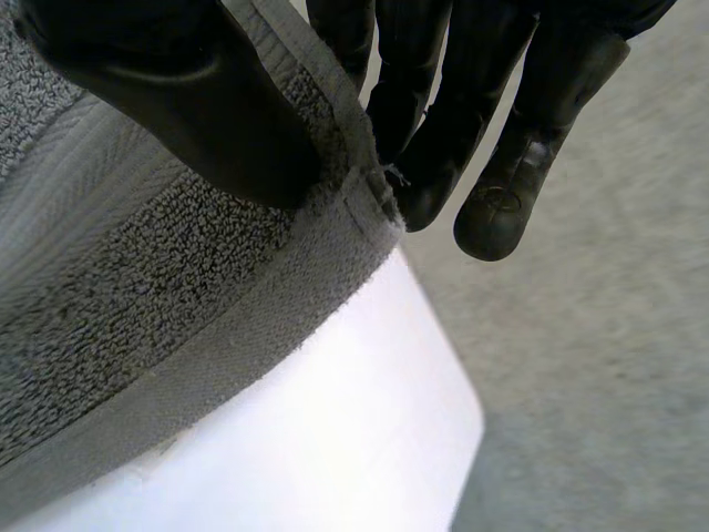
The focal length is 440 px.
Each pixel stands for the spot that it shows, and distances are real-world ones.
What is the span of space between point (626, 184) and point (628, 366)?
24.9 centimetres

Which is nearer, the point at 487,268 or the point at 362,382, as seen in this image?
the point at 362,382

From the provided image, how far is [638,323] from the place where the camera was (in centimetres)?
58.0

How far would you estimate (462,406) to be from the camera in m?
0.660

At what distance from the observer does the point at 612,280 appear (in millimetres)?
585

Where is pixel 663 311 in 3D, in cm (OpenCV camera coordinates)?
(40.8, 6.5, 56.5)

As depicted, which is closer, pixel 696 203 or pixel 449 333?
pixel 696 203

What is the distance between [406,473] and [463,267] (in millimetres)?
317

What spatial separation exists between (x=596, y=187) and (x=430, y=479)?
428mm

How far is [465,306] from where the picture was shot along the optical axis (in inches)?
27.13

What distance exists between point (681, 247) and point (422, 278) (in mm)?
346

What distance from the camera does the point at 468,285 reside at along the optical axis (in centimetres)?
68.0

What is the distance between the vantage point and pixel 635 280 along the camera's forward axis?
572mm

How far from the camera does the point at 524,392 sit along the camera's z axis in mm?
675

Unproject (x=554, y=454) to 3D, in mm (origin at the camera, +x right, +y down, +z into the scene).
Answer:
(317, 300, 674)

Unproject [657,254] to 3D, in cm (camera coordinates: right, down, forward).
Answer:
(39.4, -1.0, 55.5)

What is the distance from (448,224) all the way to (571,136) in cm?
20.4

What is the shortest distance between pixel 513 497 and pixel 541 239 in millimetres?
438

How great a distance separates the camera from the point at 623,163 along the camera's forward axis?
0.551m

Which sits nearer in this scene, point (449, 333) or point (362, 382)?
point (362, 382)

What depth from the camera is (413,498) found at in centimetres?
48.4
